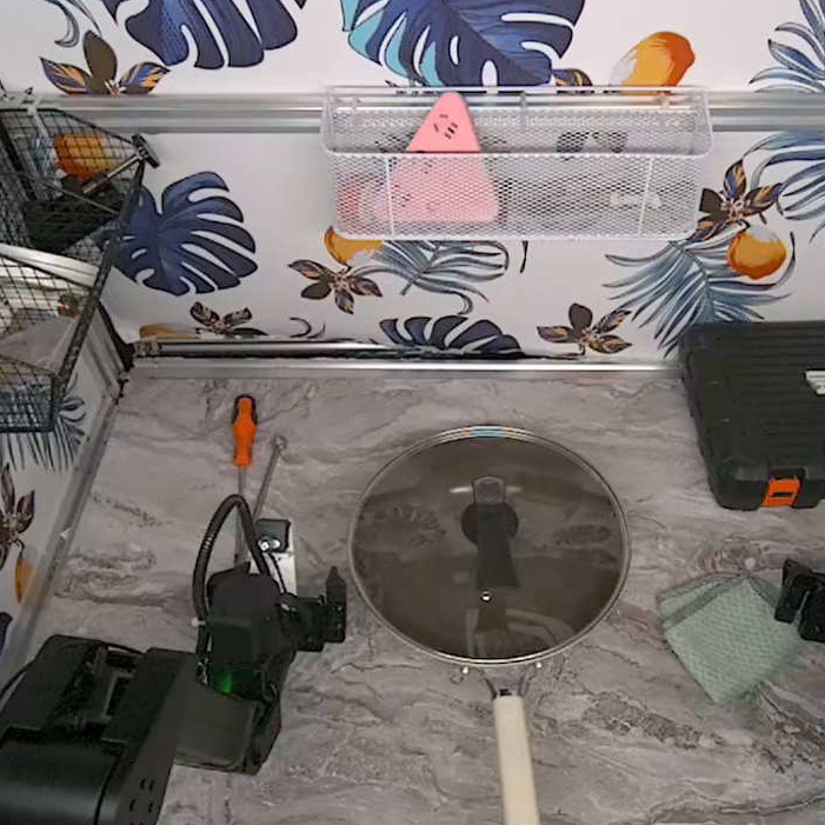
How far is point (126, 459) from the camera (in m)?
1.142
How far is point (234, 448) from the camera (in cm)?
113.3
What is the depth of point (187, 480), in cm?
111.7
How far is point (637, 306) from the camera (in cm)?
119.9
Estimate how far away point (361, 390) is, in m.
1.215
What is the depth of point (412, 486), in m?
1.181
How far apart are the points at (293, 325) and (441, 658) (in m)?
0.607
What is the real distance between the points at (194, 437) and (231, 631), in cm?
49.4
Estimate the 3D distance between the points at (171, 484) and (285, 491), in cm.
14.6
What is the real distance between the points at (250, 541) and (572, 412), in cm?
53.3
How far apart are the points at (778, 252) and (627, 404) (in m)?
0.273
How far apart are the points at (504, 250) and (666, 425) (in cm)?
31.9
